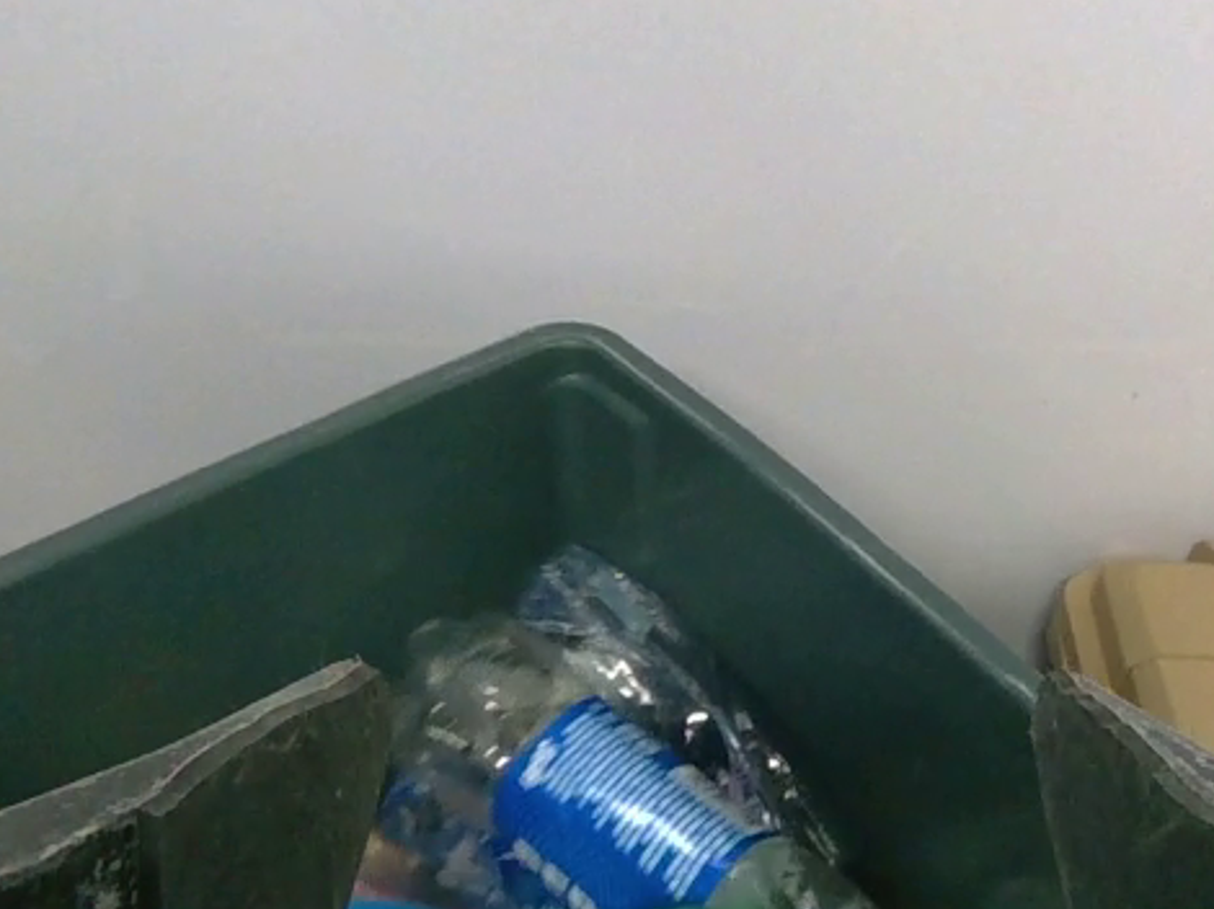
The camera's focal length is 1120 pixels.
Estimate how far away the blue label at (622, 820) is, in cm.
36.1
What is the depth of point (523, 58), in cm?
34.0
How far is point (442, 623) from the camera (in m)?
0.394
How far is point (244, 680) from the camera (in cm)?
35.4
